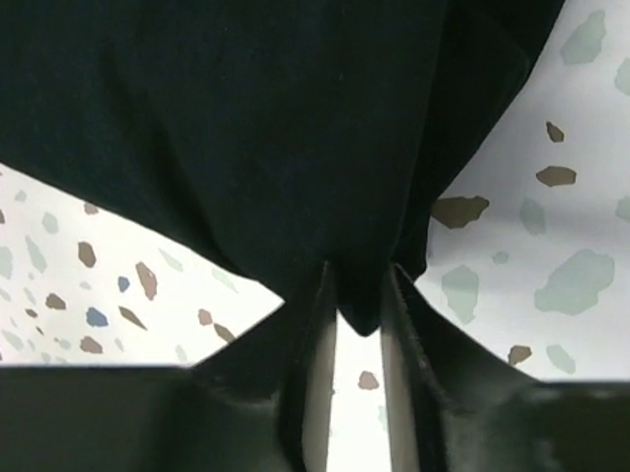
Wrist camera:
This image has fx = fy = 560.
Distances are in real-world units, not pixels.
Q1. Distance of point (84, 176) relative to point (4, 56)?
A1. 6.9 centimeters

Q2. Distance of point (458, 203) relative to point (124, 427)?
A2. 14.4 centimeters

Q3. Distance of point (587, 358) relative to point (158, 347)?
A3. 20.3 centimeters

